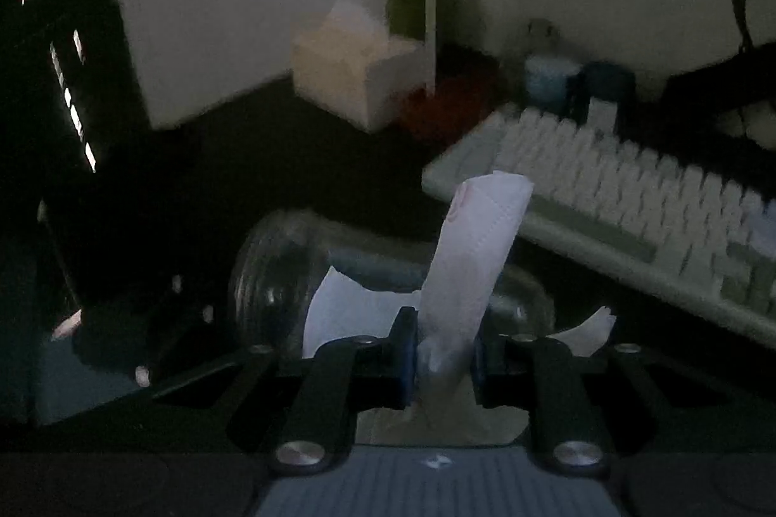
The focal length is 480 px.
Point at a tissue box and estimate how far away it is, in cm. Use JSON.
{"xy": [355, 75], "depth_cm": 46.5}
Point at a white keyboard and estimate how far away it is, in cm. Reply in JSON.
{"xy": [697, 240], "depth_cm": 31.5}
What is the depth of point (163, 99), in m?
1.136
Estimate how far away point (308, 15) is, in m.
0.843
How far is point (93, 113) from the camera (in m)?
1.041
